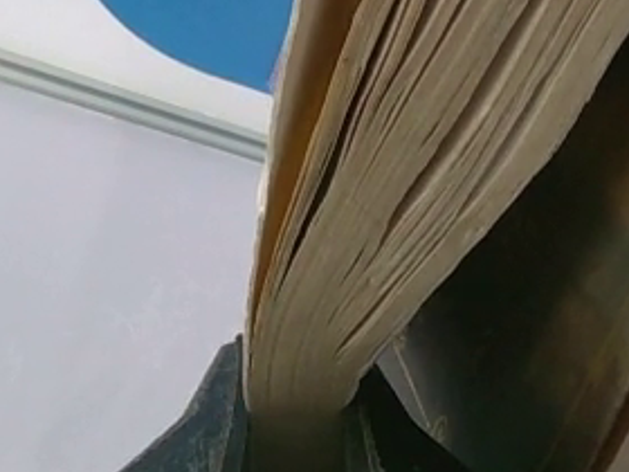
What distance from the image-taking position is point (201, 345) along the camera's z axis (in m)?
1.085

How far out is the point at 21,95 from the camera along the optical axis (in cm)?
102.9

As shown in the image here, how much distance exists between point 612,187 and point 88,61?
0.939 m

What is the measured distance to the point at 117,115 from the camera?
1.063 meters

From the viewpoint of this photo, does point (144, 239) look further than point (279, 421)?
Yes

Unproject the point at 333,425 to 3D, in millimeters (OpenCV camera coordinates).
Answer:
(2, 25, 115)

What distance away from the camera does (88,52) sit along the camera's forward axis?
967mm

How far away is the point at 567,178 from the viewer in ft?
0.425

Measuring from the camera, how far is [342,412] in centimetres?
11.4

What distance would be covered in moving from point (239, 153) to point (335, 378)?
101.1 centimetres

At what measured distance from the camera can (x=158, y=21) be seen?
386 millimetres

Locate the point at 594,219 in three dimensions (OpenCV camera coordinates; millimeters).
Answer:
(39, -2, 122)

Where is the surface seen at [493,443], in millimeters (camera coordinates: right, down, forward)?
(27, 32, 135)

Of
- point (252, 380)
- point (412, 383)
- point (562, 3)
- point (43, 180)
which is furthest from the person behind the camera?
point (43, 180)

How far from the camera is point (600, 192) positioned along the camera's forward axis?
12.2 cm

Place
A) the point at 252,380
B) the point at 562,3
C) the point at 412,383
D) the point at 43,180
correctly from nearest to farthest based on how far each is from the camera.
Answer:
the point at 562,3, the point at 252,380, the point at 412,383, the point at 43,180

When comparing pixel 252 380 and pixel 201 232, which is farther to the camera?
pixel 201 232

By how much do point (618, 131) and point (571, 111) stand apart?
2.7 centimetres

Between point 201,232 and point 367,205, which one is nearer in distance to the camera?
point 367,205

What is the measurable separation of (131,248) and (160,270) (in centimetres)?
4.5

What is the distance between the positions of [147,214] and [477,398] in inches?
37.82

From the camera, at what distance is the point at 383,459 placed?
9.5 centimetres

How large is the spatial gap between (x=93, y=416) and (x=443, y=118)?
1.000 meters
